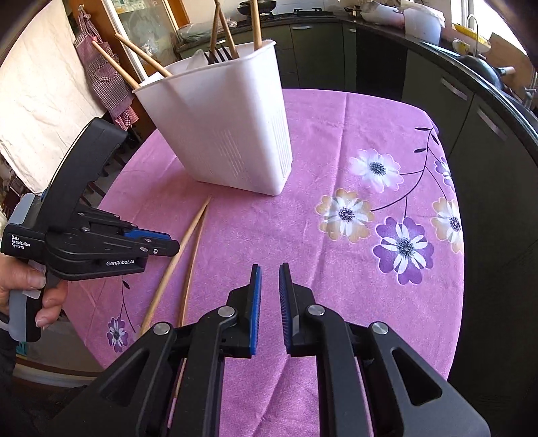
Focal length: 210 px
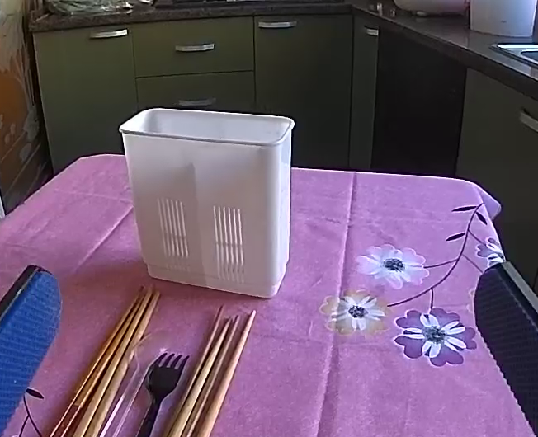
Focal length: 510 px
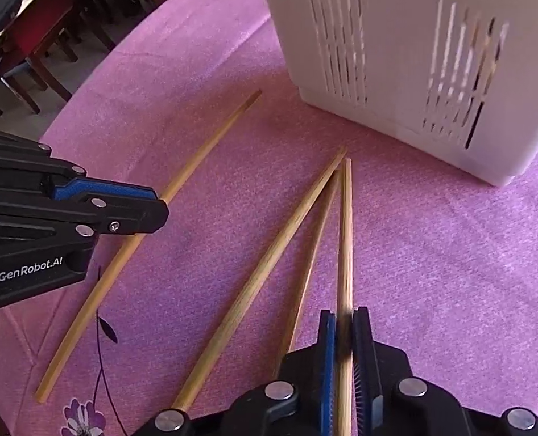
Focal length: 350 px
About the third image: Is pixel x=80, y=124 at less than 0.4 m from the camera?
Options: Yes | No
Yes
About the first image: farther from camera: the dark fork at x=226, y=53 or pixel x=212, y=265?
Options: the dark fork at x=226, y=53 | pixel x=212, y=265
pixel x=212, y=265
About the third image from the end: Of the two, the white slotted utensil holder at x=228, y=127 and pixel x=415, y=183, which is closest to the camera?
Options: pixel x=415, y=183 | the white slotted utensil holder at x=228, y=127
the white slotted utensil holder at x=228, y=127
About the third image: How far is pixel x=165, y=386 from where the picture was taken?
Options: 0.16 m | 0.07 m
0.16 m
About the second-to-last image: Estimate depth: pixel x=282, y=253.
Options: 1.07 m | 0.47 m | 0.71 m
0.47 m
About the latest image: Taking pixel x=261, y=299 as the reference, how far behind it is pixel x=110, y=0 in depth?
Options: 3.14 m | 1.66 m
1.66 m
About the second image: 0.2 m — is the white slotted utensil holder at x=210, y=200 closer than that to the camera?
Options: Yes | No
No
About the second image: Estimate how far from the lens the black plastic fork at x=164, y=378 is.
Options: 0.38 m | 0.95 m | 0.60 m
0.38 m
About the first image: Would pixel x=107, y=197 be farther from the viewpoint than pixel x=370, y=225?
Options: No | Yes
Yes
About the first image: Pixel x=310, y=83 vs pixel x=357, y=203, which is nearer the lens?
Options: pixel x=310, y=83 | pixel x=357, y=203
pixel x=357, y=203
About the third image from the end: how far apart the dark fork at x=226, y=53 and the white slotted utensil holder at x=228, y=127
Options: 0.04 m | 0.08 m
0.08 m
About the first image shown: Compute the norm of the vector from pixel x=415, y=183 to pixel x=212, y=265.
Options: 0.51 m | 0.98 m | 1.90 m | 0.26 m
0.26 m
